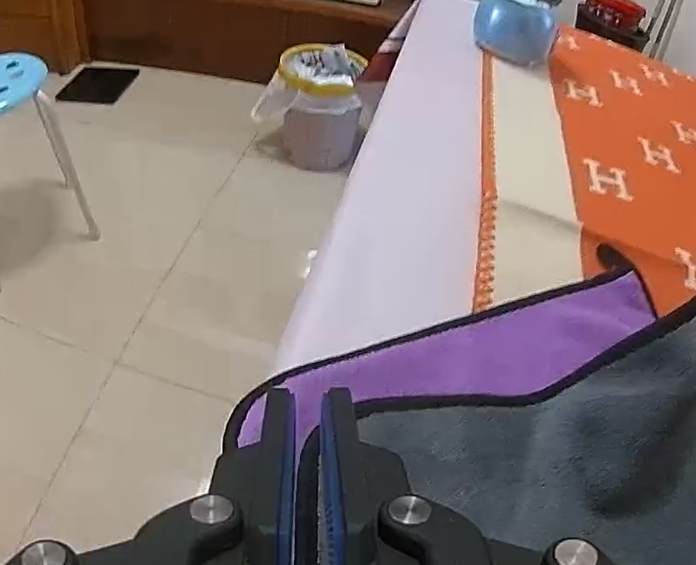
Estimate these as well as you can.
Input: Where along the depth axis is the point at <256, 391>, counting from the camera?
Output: 250 mm
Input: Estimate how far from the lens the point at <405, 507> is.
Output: 79 mm
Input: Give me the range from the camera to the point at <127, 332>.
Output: 1137 mm
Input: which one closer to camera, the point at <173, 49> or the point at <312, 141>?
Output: the point at <312, 141>
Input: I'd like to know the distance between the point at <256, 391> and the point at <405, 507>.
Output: 180 mm
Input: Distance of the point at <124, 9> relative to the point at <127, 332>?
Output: 1360 mm
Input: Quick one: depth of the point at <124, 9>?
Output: 1739 mm
